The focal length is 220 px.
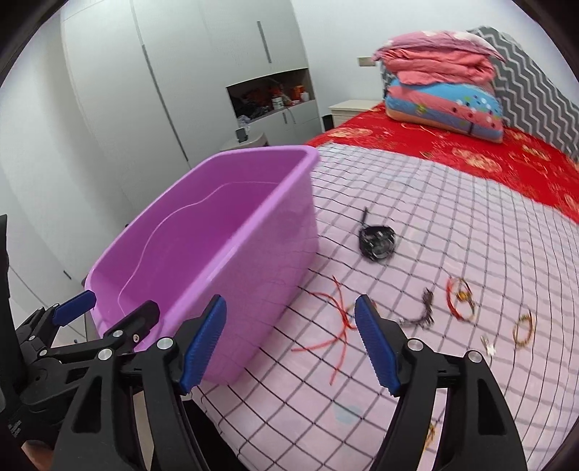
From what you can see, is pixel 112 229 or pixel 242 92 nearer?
pixel 112 229

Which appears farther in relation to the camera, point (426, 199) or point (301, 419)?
point (426, 199)

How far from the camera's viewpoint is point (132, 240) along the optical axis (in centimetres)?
29.7

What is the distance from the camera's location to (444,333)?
0.811 feet

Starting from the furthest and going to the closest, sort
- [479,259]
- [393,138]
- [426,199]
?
[393,138] > [426,199] > [479,259]

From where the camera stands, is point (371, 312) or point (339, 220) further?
point (339, 220)

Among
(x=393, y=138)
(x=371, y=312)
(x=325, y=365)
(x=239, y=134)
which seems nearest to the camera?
(x=371, y=312)

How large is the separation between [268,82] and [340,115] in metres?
1.030

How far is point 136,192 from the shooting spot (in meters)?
1.192

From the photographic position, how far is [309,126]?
6.871 ft

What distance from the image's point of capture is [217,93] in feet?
4.218

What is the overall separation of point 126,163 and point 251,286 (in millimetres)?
1423

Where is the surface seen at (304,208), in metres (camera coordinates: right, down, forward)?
(0.018, -0.053, 0.305)

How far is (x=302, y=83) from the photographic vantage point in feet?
6.228

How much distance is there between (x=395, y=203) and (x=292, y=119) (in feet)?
6.033

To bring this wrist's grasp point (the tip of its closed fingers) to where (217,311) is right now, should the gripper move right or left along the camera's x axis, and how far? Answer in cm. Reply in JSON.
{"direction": "left", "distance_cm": 3.7}

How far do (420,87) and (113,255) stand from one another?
1.219 m

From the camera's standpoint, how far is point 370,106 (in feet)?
4.756

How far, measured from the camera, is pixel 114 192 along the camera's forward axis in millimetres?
1433

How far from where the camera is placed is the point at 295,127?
1.965 metres

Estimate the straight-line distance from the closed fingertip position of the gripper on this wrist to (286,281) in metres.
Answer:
0.187

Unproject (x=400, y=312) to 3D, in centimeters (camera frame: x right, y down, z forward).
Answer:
(16.1, 9.6, 29.2)

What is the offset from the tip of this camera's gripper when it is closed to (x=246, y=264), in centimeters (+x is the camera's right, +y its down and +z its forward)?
(-4.5, -2.0, 8.6)

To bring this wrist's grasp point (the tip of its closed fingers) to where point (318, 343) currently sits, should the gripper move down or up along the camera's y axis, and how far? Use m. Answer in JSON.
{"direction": "down", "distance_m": 0.097}

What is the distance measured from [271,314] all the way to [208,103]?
1592mm

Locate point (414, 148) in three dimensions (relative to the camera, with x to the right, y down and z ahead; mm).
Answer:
(455, -366, 672)

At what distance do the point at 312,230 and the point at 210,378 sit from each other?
26.5 cm
